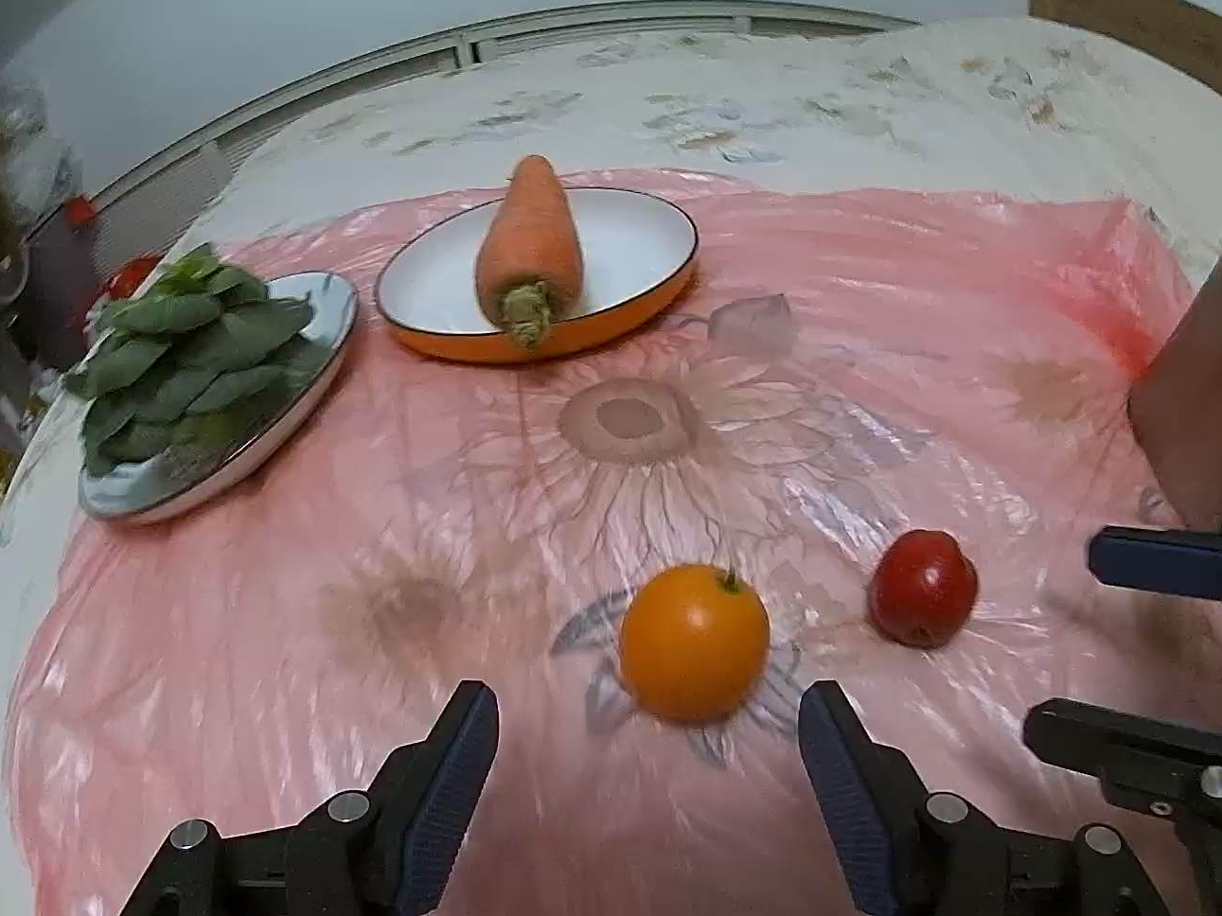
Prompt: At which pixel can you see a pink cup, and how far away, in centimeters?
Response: I can't see the pink cup here.

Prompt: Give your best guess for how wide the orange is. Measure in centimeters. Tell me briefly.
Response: Width-wise, the orange comes in at 3.8 centimetres.

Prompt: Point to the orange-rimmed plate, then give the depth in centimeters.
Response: (451, 343), 23.3 centimetres

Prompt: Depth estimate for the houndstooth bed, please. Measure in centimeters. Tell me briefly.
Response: I can't find the houndstooth bed in this picture.

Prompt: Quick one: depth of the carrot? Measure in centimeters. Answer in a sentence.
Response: Judging by eye, the carrot is 22.3 centimetres from the camera.

